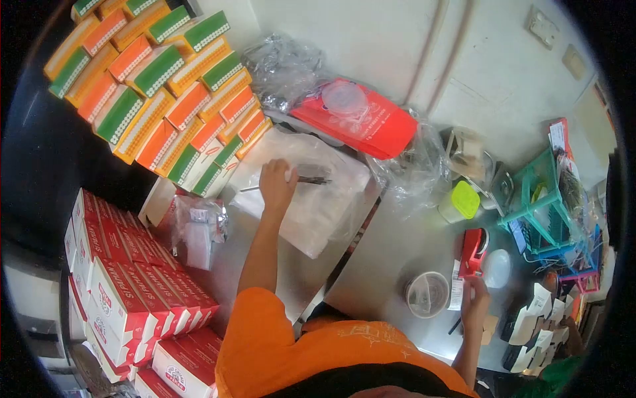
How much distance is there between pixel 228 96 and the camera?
18.20 inches

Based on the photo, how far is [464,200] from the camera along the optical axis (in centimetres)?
45.6

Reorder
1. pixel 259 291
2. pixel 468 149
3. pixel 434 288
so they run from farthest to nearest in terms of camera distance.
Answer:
pixel 468 149
pixel 434 288
pixel 259 291

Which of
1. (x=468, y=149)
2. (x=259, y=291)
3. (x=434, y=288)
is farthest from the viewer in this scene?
(x=468, y=149)

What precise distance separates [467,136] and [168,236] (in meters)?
1.117

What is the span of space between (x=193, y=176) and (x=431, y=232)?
796 mm

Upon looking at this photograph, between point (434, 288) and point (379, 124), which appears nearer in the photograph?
point (434, 288)

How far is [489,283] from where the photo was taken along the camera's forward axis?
0.438 metres

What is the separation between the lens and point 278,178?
0.437m

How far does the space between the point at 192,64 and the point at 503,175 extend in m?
0.992

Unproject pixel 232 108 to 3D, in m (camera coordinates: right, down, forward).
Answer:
(-0.217, -0.256, 0.498)

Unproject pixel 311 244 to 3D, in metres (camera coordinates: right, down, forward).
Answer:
(0.002, 0.123, 0.571)

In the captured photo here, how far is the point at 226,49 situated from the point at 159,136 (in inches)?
10.21

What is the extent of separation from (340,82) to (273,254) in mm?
571

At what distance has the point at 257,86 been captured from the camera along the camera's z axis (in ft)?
1.995

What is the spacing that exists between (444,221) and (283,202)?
0.588 m

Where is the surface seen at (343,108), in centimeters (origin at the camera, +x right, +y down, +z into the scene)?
(10.4, -28.7, 58.6)

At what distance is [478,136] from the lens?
505mm

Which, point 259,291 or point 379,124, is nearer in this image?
point 259,291

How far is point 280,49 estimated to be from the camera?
56.1cm

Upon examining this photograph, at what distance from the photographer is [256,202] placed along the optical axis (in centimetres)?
60.0

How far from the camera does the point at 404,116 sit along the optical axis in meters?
0.579
